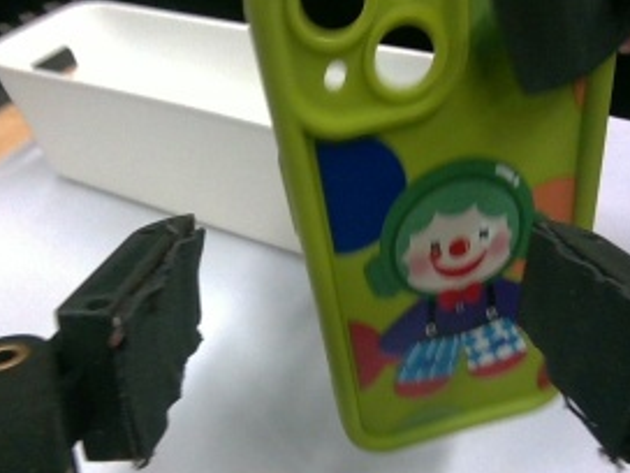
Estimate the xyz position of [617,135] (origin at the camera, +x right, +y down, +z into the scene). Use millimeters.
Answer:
(233, -78, 385)

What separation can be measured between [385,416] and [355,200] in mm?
77

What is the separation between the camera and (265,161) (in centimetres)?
25.3

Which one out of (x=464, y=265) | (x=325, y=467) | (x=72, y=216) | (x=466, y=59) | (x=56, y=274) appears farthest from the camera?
(x=72, y=216)

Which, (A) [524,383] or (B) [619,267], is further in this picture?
(A) [524,383]

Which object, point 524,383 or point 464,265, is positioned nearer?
point 464,265

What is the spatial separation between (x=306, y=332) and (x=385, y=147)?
163mm

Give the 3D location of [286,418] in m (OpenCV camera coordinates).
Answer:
(-0.013, 0.084, 0.234)

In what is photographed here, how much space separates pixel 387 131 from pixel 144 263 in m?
0.068

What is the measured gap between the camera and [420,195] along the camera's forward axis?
0.423ft

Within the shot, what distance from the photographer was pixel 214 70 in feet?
1.134

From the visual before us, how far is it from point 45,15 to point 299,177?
102.03 inches

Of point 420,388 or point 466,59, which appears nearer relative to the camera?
point 466,59

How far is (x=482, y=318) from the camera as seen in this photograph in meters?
0.152

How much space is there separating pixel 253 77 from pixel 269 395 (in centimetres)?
20.6

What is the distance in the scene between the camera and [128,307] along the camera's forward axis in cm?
6.6

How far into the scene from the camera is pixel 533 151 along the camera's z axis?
0.129 meters

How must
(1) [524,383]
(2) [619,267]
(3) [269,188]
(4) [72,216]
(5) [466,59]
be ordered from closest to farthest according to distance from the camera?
1. (2) [619,267]
2. (5) [466,59]
3. (1) [524,383]
4. (3) [269,188]
5. (4) [72,216]

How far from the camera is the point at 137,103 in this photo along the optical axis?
26.5 centimetres

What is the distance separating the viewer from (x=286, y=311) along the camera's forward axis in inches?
10.86

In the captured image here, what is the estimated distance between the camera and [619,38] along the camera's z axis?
0.096 meters

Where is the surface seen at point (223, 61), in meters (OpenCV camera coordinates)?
(-0.061, -0.118, 0.337)
